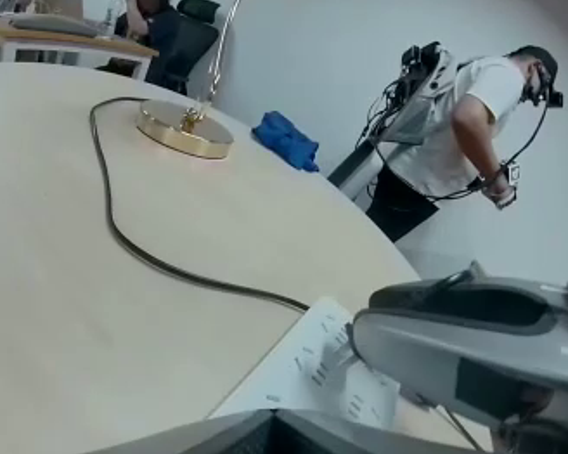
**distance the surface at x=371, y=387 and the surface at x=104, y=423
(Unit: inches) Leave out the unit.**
5.8

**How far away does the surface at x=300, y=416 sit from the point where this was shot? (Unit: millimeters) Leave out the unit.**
84

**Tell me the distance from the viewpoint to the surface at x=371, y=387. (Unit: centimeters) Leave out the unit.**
13.8

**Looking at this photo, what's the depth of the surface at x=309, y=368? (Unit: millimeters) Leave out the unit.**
127

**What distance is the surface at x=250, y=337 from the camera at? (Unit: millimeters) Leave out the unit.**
152

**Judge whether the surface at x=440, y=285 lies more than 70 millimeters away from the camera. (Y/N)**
Y.

